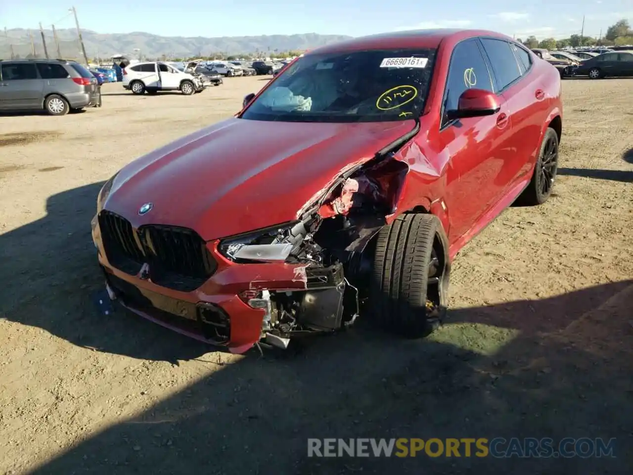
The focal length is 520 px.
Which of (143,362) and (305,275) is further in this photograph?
(143,362)

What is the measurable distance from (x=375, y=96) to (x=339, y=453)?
92.9 inches

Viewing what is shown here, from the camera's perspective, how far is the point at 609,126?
10.2m

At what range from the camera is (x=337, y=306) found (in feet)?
8.52

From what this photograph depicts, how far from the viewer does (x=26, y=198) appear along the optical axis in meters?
6.57

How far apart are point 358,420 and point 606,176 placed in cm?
538

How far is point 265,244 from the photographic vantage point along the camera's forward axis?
258 cm

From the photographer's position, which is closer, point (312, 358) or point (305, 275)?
point (305, 275)

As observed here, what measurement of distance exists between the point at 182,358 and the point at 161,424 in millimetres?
570

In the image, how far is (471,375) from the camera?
9.10ft

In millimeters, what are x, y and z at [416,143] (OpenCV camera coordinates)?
(595, -557, 3082)

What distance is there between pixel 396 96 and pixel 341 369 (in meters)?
1.86

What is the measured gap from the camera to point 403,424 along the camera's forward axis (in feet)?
8.09

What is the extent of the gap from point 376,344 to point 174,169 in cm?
164

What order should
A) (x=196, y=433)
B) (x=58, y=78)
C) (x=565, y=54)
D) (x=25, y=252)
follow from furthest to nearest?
(x=565, y=54) → (x=58, y=78) → (x=25, y=252) → (x=196, y=433)

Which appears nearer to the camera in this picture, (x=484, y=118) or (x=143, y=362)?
(x=143, y=362)

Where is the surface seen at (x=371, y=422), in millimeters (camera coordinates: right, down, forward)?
(263, 890, 2492)

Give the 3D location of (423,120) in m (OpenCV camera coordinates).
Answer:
(0.67, -0.73, 3.25)

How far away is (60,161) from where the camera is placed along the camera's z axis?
8953 mm

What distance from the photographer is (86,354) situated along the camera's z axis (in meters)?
3.22

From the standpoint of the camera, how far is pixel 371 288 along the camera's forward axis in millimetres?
2867

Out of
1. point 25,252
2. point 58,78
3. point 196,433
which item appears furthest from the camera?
point 58,78

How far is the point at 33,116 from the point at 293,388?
16.6m
